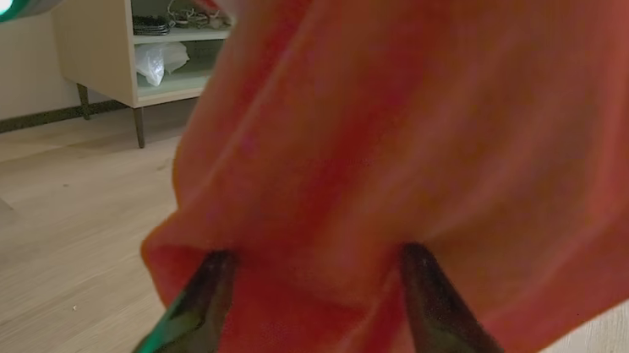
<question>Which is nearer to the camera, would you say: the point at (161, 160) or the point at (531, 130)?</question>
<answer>the point at (531, 130)</answer>
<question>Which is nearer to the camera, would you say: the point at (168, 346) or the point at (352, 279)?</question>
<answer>the point at (168, 346)</answer>
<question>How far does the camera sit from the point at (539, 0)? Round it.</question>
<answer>8 centimeters</answer>
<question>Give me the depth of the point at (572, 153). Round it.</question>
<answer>9 centimeters</answer>
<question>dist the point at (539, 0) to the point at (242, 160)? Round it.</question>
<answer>7 centimeters</answer>
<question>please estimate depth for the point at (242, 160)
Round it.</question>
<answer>9 centimeters</answer>
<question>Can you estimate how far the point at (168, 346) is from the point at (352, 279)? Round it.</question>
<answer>5 centimeters</answer>
